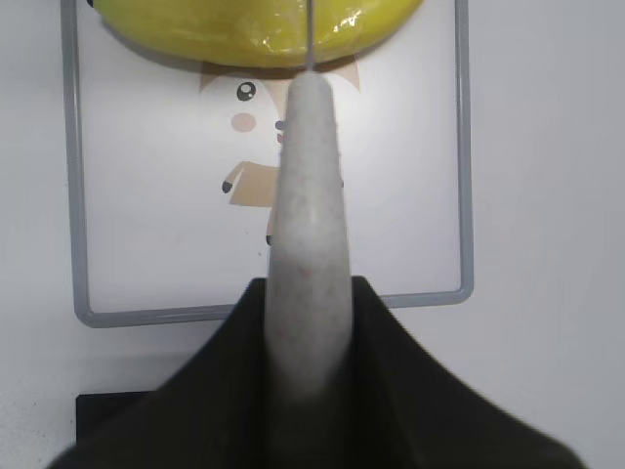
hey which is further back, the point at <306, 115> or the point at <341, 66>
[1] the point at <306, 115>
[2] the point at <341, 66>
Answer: [2] the point at <341, 66>
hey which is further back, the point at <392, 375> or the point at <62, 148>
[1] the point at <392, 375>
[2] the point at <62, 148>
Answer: [2] the point at <62, 148>
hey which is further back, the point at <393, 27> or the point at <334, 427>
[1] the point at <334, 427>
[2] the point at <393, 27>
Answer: [2] the point at <393, 27>
